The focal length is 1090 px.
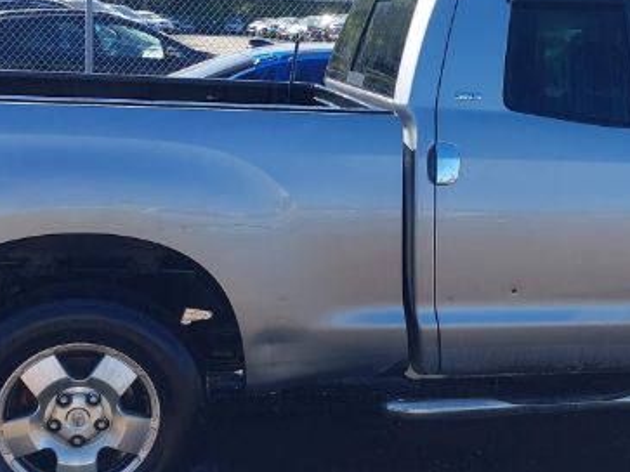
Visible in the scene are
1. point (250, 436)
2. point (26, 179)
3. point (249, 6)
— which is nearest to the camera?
point (26, 179)

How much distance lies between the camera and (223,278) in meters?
3.83

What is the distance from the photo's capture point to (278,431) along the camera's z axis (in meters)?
4.92

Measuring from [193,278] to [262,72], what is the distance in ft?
18.9

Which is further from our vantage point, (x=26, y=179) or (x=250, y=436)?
(x=250, y=436)

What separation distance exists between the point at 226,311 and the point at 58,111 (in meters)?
0.92

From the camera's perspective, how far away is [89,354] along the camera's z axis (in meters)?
3.87

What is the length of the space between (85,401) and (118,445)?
0.19 m

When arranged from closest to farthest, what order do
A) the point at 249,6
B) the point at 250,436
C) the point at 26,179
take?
the point at 26,179 → the point at 250,436 → the point at 249,6

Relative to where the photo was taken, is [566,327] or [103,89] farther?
[103,89]

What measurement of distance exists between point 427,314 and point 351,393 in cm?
141

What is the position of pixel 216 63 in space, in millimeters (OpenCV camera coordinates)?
(-896, -1589, 10146)

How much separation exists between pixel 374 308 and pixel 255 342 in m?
0.43

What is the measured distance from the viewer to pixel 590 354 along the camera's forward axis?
13.4 feet

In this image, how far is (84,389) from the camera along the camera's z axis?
3.87 m

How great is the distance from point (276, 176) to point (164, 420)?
92cm

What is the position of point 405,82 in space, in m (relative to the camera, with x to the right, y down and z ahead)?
(0.34, -0.58, 4.06)

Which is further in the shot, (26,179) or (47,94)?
(47,94)

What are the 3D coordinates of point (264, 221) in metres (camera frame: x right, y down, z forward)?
(-0.17, -0.05, 3.77)

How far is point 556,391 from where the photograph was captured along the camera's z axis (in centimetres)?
406

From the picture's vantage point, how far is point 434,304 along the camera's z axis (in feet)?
12.9

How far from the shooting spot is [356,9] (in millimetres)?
5141

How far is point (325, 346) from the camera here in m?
3.96
